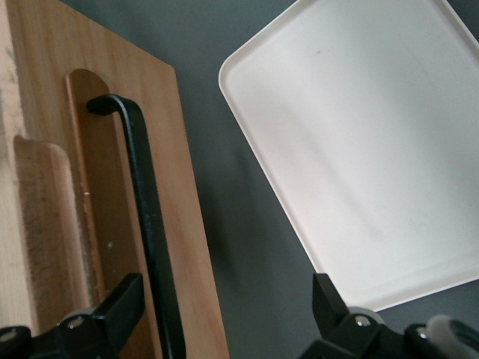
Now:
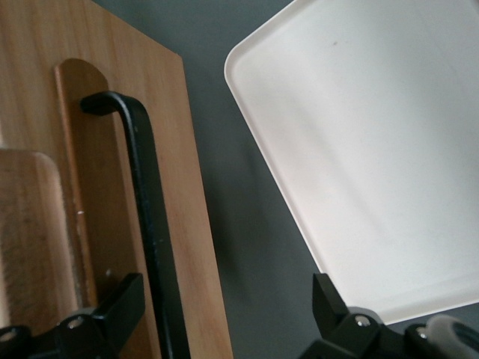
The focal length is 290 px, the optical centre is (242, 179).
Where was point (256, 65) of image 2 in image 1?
[247, 73]
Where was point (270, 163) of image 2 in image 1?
[263, 164]
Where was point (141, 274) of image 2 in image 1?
on the gripper
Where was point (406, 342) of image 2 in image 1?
on the gripper
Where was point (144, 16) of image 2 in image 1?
[143, 31]
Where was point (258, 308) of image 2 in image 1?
[256, 303]
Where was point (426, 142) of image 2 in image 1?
[405, 139]
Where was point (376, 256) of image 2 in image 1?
[364, 248]
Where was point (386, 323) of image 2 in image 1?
[376, 311]
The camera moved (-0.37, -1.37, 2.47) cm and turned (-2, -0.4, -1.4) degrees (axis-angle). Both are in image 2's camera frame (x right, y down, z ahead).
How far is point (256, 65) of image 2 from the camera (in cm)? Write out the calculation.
Match in image 1: (247, 73)
Lens distortion: small
Corrected for the turn = (247, 73) rotated by (2, 0.4, 1.4) degrees = (252, 62)
Disparity in x = 252 - 256 = -4 px, too small to triangulate
Depth ≈ 38.0 cm
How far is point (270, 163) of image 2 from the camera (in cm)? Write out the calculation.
Match in image 1: (263, 164)
Lens distortion: small
Corrected for the turn = (263, 164) rotated by (2, 0.4, 1.4) degrees = (266, 154)
Disparity in y = 154 - 163 = -9 px, too small to triangulate
Depth ≈ 37.9 cm
